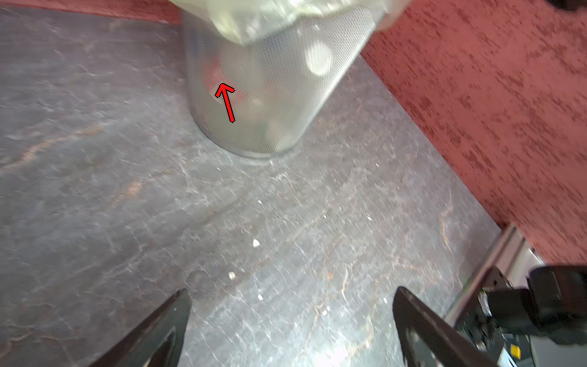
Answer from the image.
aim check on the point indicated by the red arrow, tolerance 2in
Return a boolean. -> false
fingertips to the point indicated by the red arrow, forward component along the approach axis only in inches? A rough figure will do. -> around 9in
